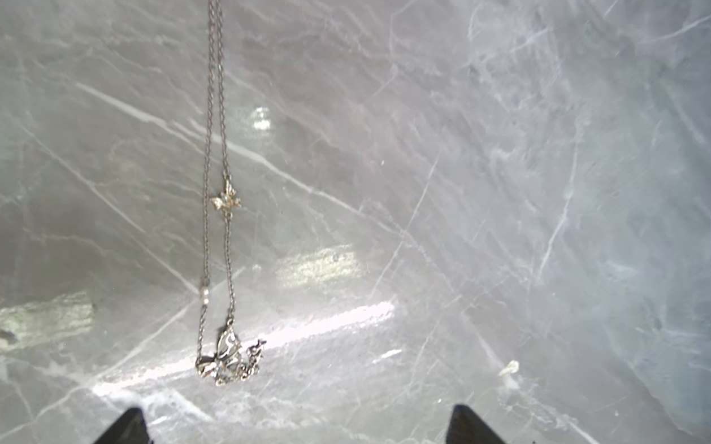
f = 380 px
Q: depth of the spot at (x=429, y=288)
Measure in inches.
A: 8.0 inches.
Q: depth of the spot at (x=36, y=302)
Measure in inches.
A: 4.8 inches.
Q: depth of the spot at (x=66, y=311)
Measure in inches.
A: 5.0 inches.
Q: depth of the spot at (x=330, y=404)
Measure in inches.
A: 7.2 inches.
